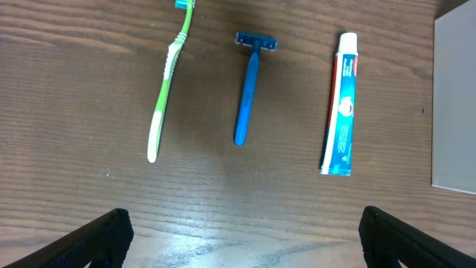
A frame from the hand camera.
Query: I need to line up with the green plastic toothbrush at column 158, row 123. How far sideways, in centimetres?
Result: Left by 7.7 centimetres.
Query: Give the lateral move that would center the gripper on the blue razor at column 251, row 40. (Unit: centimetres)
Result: Right by 1.2 centimetres.
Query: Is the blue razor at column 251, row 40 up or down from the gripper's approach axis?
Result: Up.
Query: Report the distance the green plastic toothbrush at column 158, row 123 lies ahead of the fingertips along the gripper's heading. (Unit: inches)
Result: 5.5 inches.
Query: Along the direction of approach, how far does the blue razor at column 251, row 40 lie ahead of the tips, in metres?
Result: 0.190 metres.
